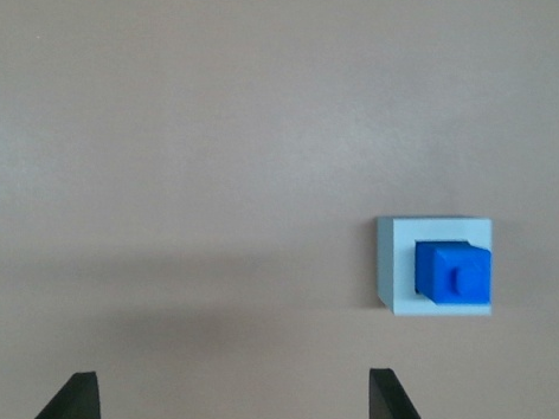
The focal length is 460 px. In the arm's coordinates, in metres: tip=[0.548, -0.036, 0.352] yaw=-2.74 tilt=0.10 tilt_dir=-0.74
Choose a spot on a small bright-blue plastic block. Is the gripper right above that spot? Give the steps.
Small bright-blue plastic block: at (453, 269)
Where the gripper would land: (274, 246)
Gap right in the picture ≈ 0.152 m
Gap up in the picture ≈ -0.007 m
Picture right, in the arm's axes = (cos(yaw), sin(yaw)) = (cos(-2.74), sin(-2.74)) = (-0.920, -0.391)
Picture up, in the arm's axes = (-sin(yaw), cos(yaw)) = (0.391, -0.920)
Move = gap right · picture right + gap up · picture up = 0.152 · (-0.920, -0.391) + (-0.007) · (0.391, -0.920) = (-0.143, -0.053) m
New position = tip + move = (0.548, -0.036) + (-0.143, -0.053) = (0.405, -0.089) m
Distance to move = √((-0.143)² + (-0.053)²) = 0.153 m
Lined up (within 0.02 m)? 0.153 ≥ 0.02, so no
